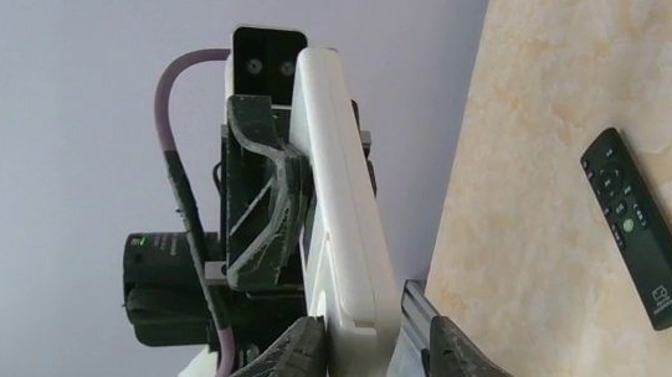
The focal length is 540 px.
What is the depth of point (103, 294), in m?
0.67
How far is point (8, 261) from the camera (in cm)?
62.4
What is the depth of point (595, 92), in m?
0.43
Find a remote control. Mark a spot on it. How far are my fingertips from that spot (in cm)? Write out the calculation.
Where the fingertips would meet: pixel (375, 325), depth ≈ 14.9 cm
Remote control: pixel (644, 233), depth ≈ 35.8 cm
Forward = object depth - fingertip depth = 35.8 - 14.9 = 20.9 cm
Right of the fingertips ≈ 17.4 cm
Down from the fingertips ≈ -3.2 cm
Distance = sqrt(forward^2 + right^2 + down^2) = sqrt(20.9^2 + 17.4^2 + (-3.2)^2) = 27.4 cm
